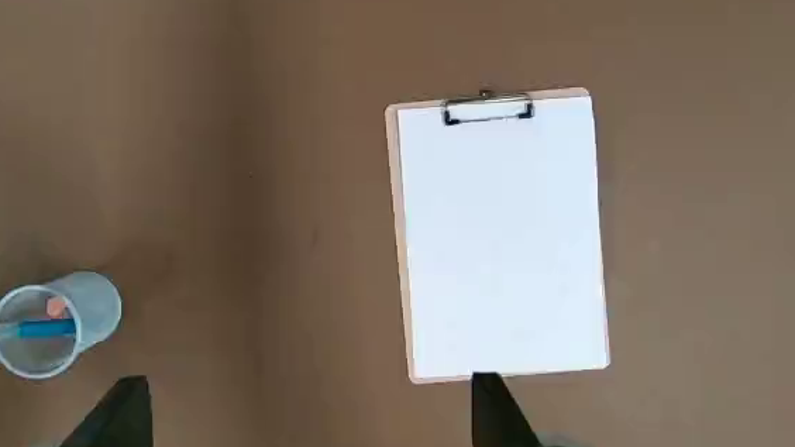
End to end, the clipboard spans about 0.31 m.
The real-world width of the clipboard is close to 0.22 m.
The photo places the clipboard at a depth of 0.60 m.
